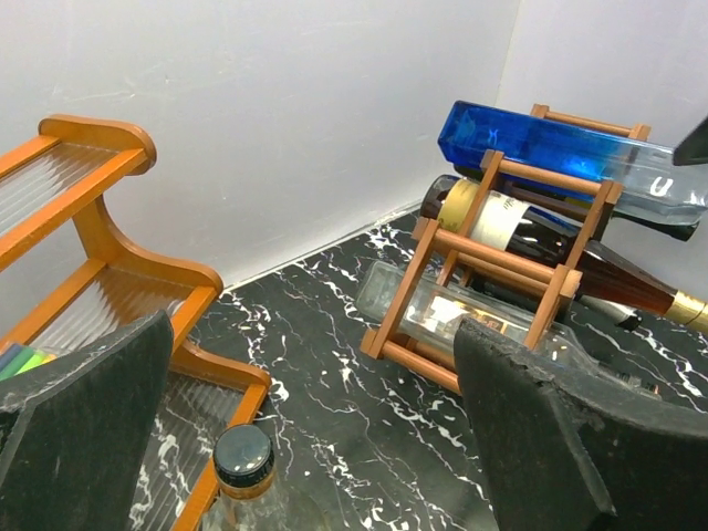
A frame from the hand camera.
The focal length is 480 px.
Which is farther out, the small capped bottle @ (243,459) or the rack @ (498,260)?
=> The rack is further.
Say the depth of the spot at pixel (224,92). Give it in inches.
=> Looks like 21.9 in.
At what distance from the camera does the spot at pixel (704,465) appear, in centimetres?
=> The depth is 5.5 cm.
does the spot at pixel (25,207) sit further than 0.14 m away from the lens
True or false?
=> true
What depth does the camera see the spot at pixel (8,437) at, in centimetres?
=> Its depth is about 7.0 cm.
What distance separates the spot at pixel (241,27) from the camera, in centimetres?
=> Somewhere near 53.3 cm.
